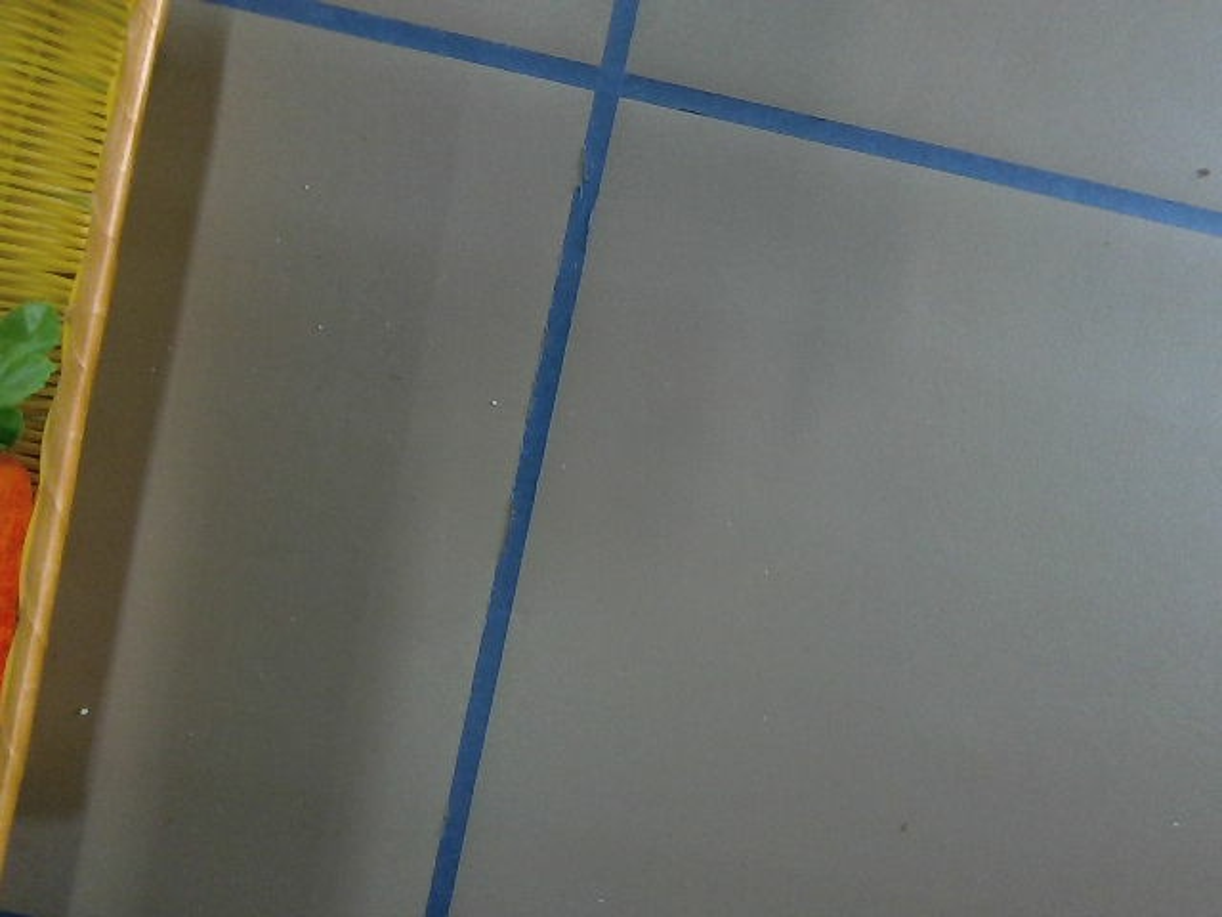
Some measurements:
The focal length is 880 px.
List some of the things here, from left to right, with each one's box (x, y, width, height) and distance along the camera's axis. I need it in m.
- yellow wicker basket: [0, 0, 168, 864]; 0.345 m
- orange carrot: [0, 453, 32, 225]; 0.331 m

